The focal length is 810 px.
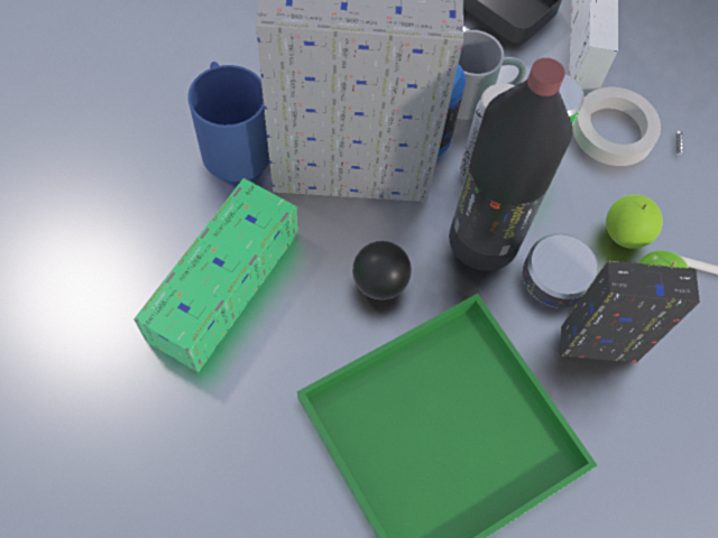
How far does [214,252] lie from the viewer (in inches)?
34.86

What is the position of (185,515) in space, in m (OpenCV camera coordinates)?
(-0.176, 0.251, 0.826)

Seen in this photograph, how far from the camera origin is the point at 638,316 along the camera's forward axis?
804 millimetres

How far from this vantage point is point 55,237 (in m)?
0.959

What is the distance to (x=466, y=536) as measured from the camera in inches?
32.43

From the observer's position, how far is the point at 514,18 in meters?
1.138

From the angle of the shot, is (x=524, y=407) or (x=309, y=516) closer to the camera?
(x=309, y=516)

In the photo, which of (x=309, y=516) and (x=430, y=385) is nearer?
(x=309, y=516)

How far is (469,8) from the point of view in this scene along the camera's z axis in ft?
3.732

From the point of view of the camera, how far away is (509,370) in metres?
0.905

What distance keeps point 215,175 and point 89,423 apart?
1.084 ft

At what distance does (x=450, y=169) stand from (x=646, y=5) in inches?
16.68

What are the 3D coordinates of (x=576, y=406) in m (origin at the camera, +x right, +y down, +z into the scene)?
(0.242, 0.153, 0.893)

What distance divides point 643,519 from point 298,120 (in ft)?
1.832

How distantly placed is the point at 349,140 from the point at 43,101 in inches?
16.86

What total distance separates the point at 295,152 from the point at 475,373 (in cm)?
32.2

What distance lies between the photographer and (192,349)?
837 millimetres

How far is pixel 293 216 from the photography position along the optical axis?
925 mm

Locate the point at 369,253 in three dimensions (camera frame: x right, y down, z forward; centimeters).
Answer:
(1.2, -1.7, 89.5)

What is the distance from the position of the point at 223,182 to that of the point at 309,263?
0.508ft
